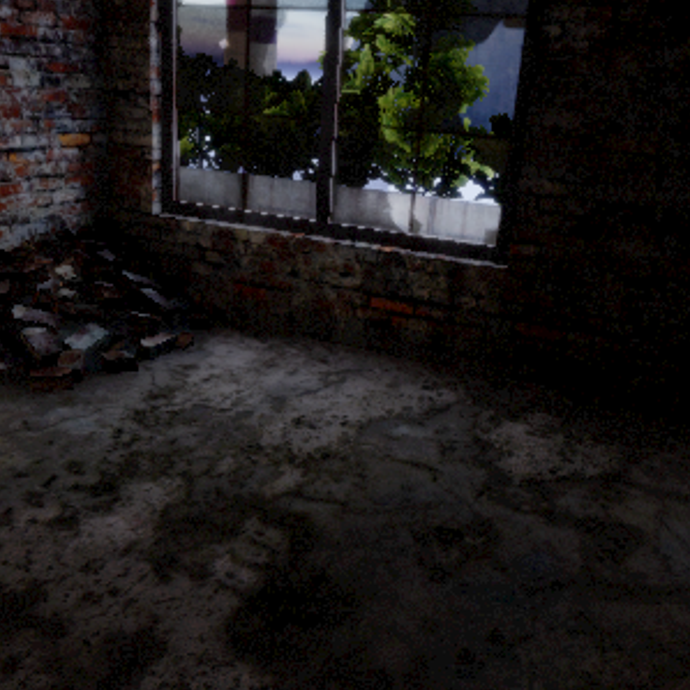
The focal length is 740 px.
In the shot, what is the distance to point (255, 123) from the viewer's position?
23290 millimetres

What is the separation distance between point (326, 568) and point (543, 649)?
0.80 meters

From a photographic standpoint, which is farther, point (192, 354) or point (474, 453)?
point (192, 354)

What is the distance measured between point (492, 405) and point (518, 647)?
1.99 metres

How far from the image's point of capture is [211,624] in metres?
2.41

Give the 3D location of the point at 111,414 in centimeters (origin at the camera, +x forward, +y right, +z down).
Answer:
(382, -120, 36)

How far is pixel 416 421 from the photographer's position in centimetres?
400

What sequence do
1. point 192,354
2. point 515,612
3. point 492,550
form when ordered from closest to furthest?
1. point 515,612
2. point 492,550
3. point 192,354

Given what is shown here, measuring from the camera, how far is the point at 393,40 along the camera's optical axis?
2101 centimetres

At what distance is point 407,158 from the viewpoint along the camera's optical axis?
21.3 m

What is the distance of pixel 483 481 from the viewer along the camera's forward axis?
3428 millimetres

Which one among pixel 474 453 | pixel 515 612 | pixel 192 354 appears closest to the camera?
pixel 515 612

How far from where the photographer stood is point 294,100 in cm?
2465

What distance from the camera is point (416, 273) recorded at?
4.72m

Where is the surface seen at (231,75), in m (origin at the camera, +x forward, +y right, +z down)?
(25.88, -3.98, -9.51)

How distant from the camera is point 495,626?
2499mm

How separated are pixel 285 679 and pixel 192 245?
12.0 ft

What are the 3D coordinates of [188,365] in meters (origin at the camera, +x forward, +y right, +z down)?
(4.52, -0.96, 0.13)

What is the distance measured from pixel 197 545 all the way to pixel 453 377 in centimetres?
229

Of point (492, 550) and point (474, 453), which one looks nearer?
point (492, 550)

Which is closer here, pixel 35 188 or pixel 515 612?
pixel 515 612

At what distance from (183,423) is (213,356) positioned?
98cm

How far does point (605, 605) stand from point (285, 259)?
10.4 ft
